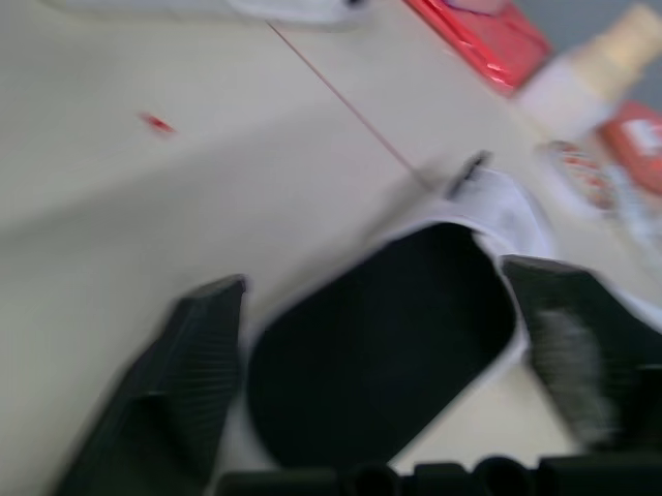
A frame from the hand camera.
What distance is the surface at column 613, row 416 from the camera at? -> Around 0.067 m
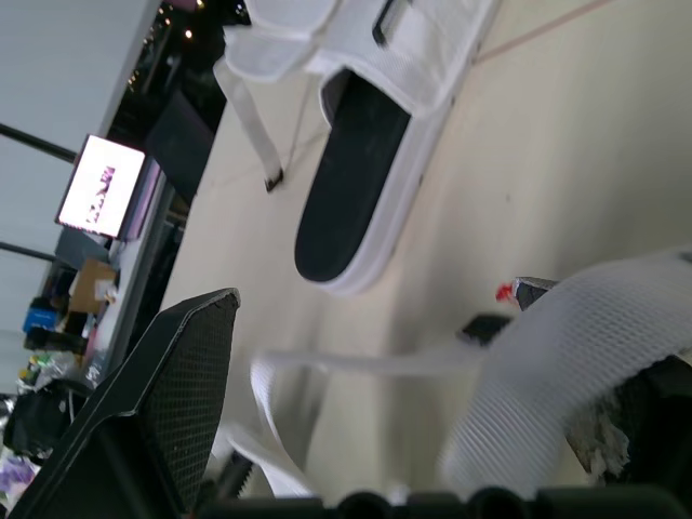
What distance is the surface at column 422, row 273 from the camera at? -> Around 0.215 m
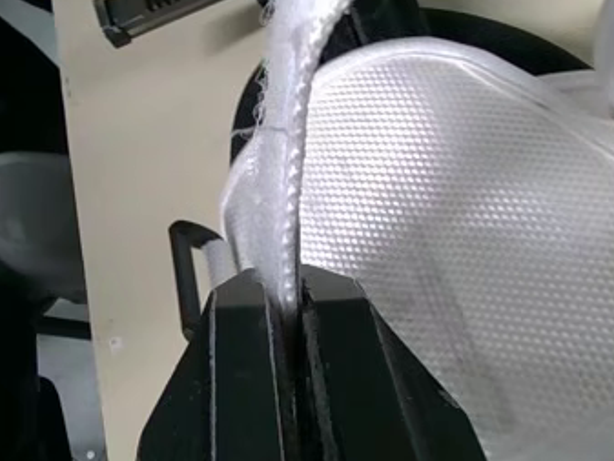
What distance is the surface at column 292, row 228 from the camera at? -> Around 0.085 m
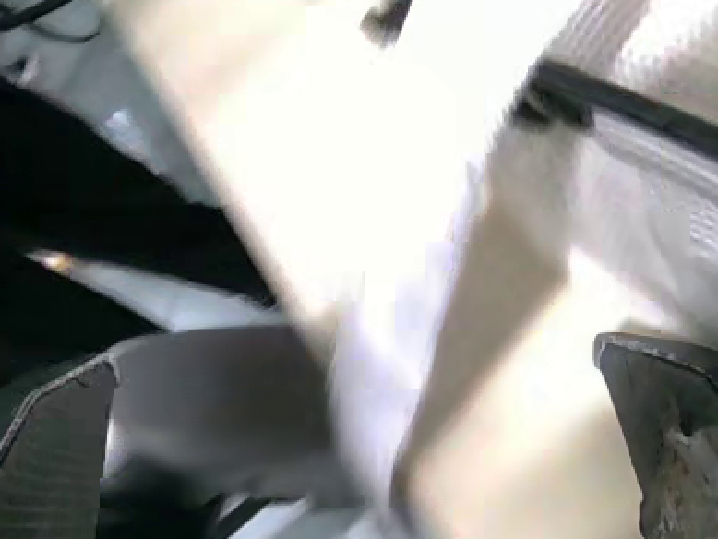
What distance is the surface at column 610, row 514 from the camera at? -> Around 0.099 m
